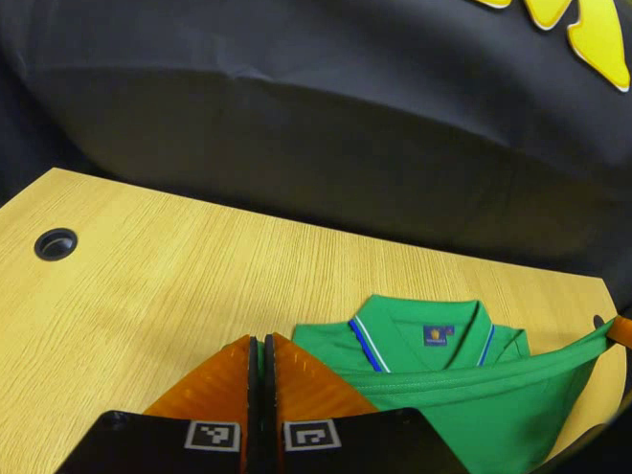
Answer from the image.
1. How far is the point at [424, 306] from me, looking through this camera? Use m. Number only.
0.291
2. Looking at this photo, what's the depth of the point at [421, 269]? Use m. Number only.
0.343
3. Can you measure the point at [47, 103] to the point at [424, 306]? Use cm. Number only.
53.8
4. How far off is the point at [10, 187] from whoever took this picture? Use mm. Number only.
344
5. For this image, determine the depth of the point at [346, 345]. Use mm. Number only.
243
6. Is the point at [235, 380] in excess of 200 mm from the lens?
No.
